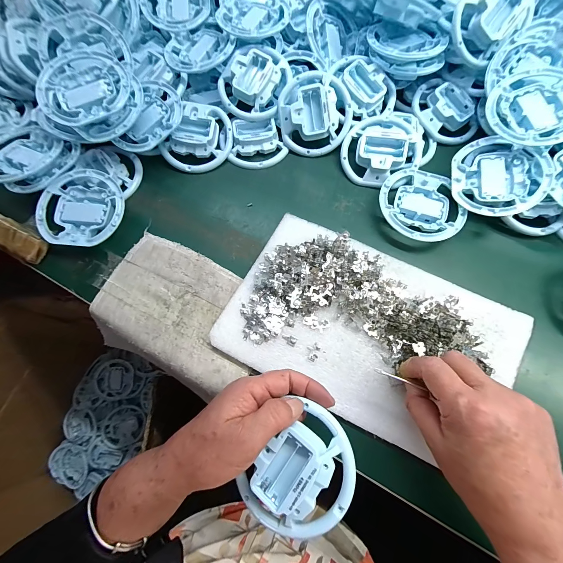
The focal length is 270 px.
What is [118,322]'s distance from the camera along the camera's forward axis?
31.2 centimetres

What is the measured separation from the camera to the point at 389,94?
15.45 inches

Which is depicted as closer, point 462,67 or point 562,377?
point 562,377

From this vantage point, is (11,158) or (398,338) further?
(11,158)

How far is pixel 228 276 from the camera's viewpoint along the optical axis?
0.325 meters

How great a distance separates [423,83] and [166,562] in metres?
0.644

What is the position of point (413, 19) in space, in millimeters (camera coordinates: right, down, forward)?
(175, -346, 359)

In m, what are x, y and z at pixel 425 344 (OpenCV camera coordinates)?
(0.148, 0.065, 0.278)

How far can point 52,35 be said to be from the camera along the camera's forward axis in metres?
0.372

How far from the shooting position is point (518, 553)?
17.5 cm

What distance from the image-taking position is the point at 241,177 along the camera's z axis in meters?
0.382

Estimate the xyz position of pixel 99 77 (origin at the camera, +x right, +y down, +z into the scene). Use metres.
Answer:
(-0.236, -0.264, 0.352)

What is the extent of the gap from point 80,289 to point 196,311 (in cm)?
15.5

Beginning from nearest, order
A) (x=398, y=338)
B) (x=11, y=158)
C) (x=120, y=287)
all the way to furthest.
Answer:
(x=398, y=338)
(x=120, y=287)
(x=11, y=158)

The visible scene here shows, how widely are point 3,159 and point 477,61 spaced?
2.141 feet

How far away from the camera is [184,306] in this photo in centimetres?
31.2

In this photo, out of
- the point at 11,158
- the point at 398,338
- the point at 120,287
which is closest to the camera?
the point at 398,338

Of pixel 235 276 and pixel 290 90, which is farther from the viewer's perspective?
pixel 290 90

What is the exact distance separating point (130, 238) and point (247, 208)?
6.04 inches

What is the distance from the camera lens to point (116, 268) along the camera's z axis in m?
0.337

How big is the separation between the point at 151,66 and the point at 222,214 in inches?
9.64

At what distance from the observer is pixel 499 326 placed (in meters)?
0.301

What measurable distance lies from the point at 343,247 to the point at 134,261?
25.7 centimetres
